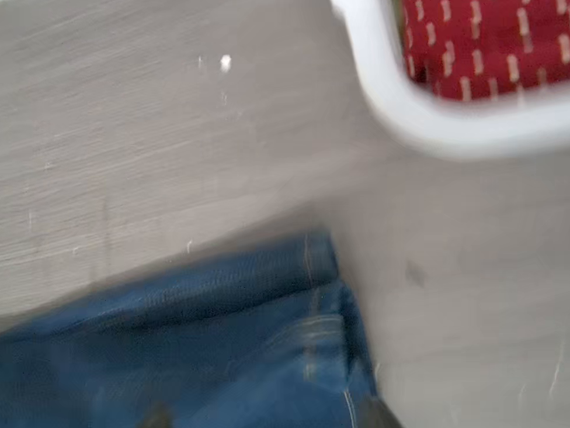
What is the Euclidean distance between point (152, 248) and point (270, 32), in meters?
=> I'd say 0.161 meters.
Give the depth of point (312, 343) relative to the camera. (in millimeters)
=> Its depth is about 212 millimeters.
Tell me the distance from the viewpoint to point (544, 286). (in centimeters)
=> Its depth is about 21.8 centimeters.
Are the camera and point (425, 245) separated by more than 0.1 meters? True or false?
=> True.
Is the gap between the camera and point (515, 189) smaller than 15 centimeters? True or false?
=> False.
